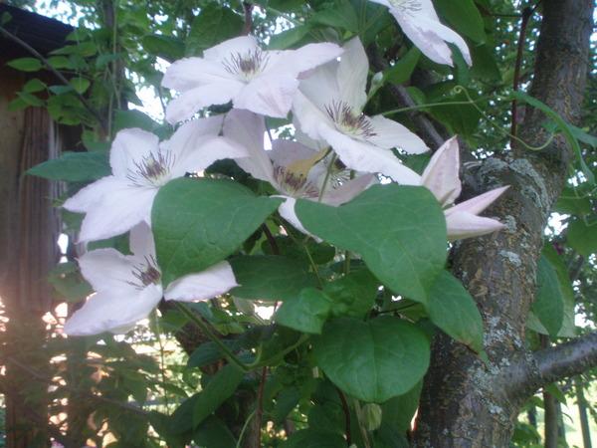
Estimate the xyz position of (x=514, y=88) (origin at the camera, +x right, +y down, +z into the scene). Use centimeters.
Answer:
(28, -17, 74)

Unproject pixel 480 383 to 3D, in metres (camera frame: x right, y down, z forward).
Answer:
(0.15, 0.14, 0.50)

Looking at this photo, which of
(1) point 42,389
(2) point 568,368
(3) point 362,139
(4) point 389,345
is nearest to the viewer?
(4) point 389,345

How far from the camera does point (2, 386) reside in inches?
46.4

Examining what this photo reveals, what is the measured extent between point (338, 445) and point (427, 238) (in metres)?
0.30

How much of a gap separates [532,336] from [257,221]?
1.07 m

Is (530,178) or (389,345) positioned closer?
(389,345)

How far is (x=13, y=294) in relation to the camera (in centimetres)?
161

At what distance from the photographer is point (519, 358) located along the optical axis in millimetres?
524

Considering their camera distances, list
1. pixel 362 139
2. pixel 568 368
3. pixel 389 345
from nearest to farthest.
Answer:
pixel 389 345, pixel 362 139, pixel 568 368

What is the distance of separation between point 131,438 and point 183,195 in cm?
67

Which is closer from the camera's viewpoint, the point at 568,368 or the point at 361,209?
the point at 361,209

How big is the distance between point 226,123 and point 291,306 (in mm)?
154

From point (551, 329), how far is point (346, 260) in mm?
298

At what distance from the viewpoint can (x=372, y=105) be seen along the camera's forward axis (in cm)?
62

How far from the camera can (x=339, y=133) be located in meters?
0.43

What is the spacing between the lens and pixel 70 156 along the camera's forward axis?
548 mm

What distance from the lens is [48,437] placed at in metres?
1.15

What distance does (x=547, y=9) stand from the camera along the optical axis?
2.65ft

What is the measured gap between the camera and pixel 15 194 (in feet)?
5.70

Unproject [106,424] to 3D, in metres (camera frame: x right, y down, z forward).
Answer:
(-0.37, 0.39, 1.12)

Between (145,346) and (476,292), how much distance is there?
0.97 metres

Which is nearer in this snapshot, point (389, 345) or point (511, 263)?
point (389, 345)
